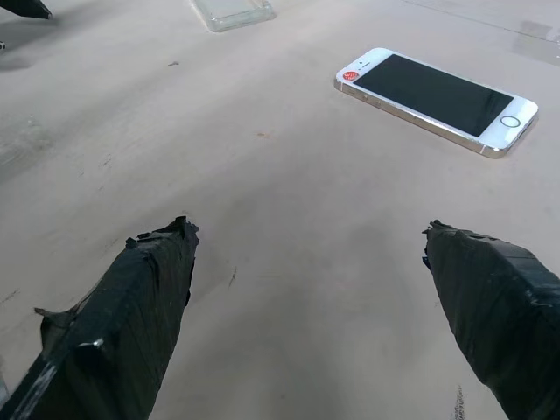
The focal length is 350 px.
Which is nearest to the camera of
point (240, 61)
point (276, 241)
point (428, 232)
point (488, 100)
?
point (428, 232)

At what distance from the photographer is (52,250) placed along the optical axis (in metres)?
0.16

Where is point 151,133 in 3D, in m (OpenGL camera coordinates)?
(-0.076, 0.047, -0.211)

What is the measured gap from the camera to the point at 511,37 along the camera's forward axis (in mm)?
242

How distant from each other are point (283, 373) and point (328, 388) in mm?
16

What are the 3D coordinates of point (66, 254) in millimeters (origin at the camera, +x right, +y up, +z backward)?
(-98, -21, -161)

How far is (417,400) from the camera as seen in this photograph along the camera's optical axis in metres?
0.11

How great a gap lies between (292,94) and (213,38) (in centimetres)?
10.8

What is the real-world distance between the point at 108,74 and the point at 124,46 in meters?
0.04

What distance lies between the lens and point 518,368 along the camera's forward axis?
0.06 m

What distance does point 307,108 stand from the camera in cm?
21.6

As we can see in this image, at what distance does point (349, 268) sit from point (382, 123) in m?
0.10

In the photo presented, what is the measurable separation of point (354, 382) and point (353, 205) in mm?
78

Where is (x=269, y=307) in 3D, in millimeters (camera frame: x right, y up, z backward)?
(-2, -38, -136)

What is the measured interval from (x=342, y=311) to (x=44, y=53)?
1.037 feet

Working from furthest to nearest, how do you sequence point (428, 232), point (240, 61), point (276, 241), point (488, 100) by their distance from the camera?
point (240, 61), point (488, 100), point (276, 241), point (428, 232)

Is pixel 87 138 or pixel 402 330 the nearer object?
pixel 402 330

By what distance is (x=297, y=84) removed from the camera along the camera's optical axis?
0.764ft

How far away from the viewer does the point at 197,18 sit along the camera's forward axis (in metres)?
0.31

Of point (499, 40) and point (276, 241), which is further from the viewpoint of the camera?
point (499, 40)

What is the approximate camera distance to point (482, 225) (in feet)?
0.50

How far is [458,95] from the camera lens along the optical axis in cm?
20.7

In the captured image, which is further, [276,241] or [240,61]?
[240,61]
